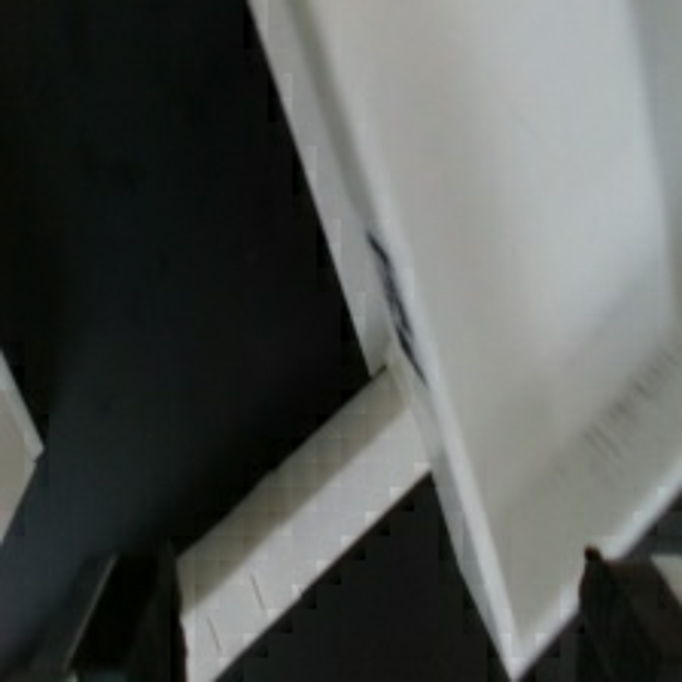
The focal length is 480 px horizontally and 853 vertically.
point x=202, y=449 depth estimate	0.22 metres
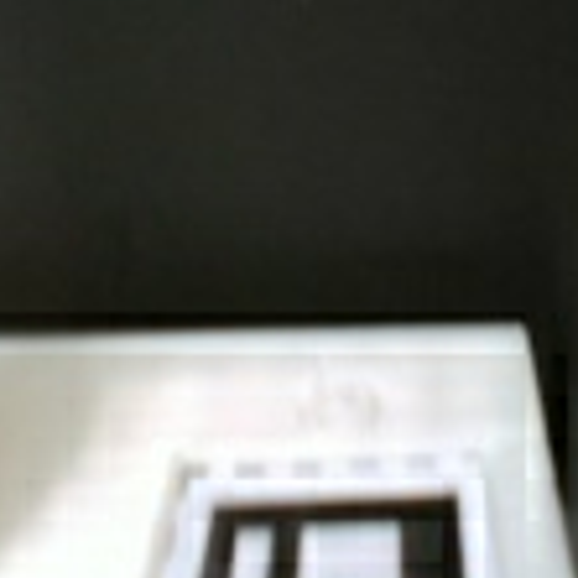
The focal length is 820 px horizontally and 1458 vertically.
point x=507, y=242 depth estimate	0.08 metres
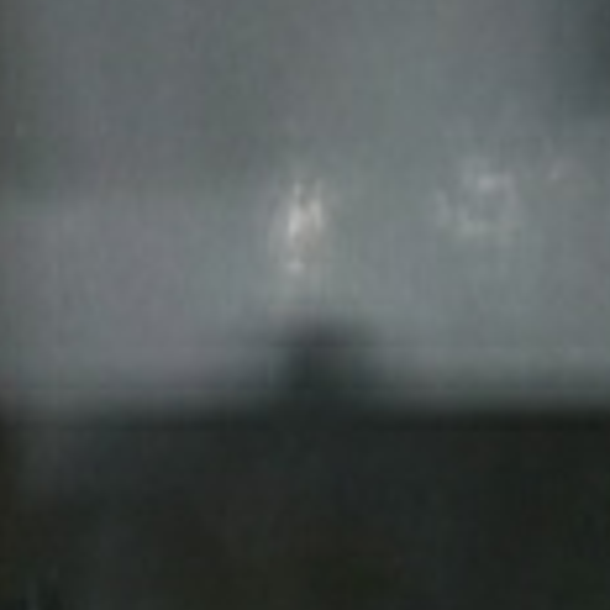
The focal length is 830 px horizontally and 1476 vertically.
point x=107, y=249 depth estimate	0.10 metres
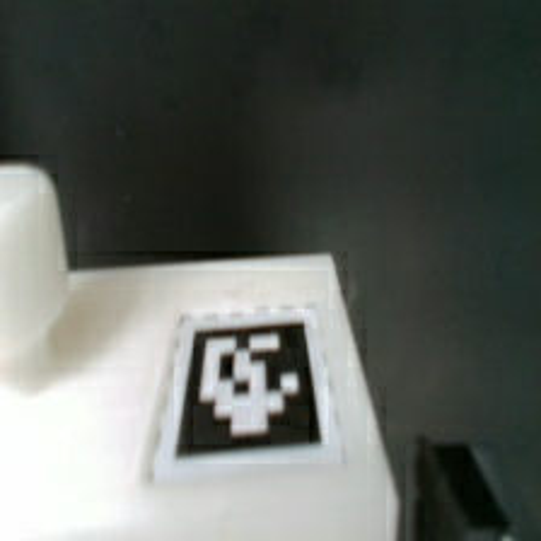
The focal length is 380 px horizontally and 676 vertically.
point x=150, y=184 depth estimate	0.13 metres
